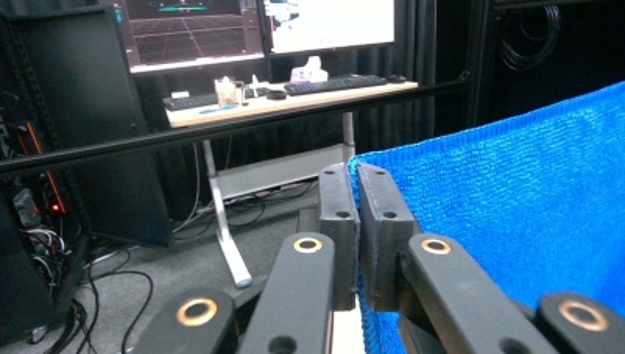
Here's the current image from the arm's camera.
### Give me the direct distance from the spot at (169, 144) to the spot at (345, 145). I need it in m.
1.08 m.

### So how far away from us is the spot at (47, 119) in this picture in m?
1.50 m.

### 0.49 m: is the spot at (169, 144) farther than that from the camera? Write 1 for yes and 0 for no.
1

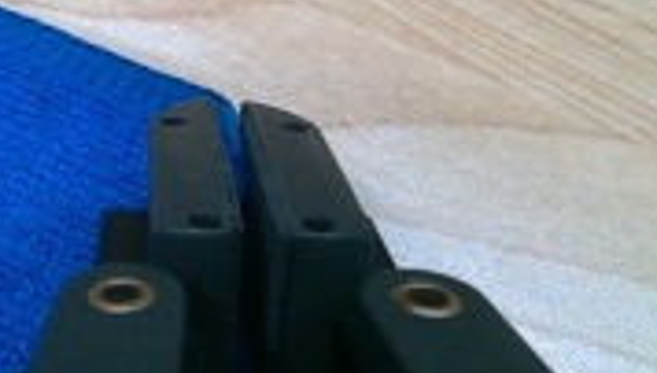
### Give me the direct distance from the spot at (234, 160) to the spot at (647, 264). I need it in m.
0.06 m.

### So how far away from us is the spot at (105, 9) in this picture in m?
0.13 m.

### 0.04 m: is the spot at (234, 160) farther than that from the camera? Write 1 for yes and 0 for no.
1

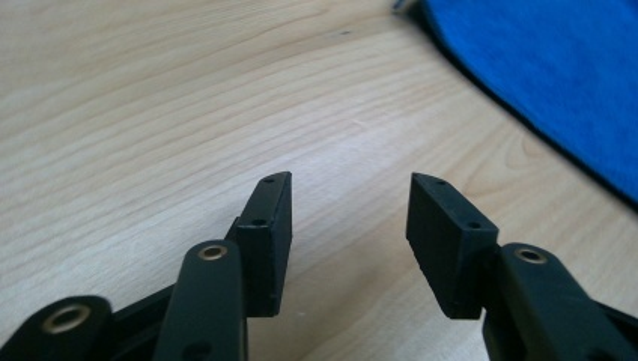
### Give me the direct distance from the spot at (388, 74) to the spot at (23, 63). I need it in m.
0.17 m.

### So how far away from us is the spot at (255, 42) in this picture in m?
0.17 m.

### 0.2 m: is the spot at (470, 161) farther than that from the camera? Write 1 for yes and 0 for no.
0

